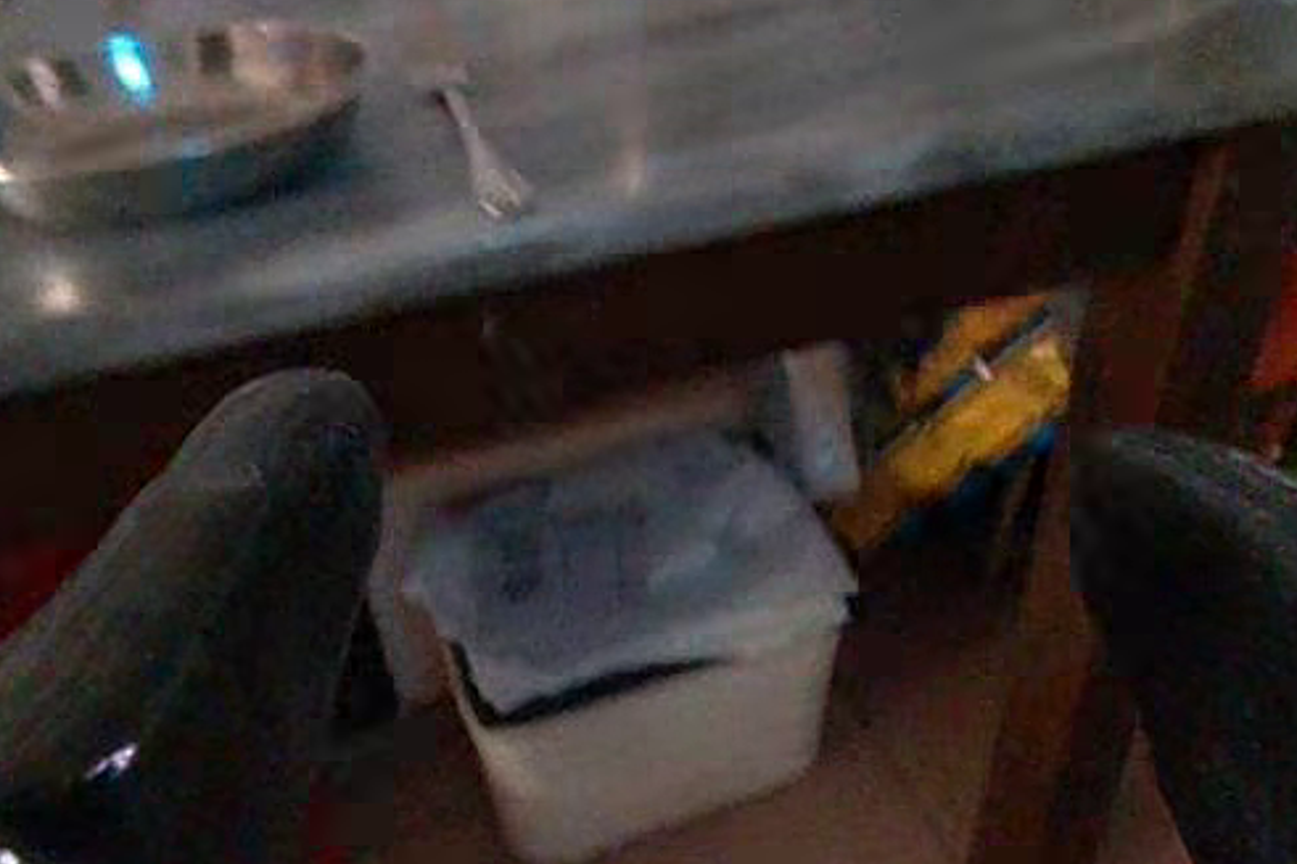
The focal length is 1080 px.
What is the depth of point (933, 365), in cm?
90.8
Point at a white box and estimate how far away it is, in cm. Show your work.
Position in the image: (674, 749)
Opposite edges: (481, 763), (820, 737)
Apparent span = sqrt((820 - 481)^2 + (763 - 737)^2) = 340 px
Real span: about 29.8 cm
Distance from the camera = focal length * real span / apparent span = 1080 * 29.8 / 340 = 94.7 cm
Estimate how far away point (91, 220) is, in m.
0.346
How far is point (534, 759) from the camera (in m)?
0.851
